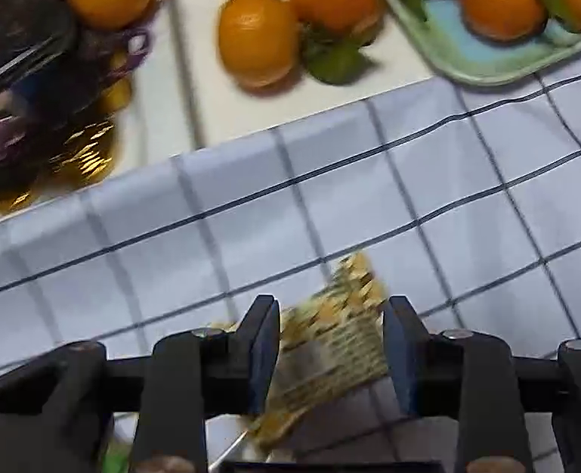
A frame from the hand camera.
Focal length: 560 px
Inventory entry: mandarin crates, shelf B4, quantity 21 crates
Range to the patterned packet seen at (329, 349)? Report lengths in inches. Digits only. 7.8
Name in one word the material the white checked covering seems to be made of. fabric
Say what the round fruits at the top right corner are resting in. a green tray
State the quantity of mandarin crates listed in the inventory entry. 21 crates
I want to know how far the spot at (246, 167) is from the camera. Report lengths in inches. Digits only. 8.9
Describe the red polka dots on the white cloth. The white cloth has no red polka dots; it has a grid of dark lines.
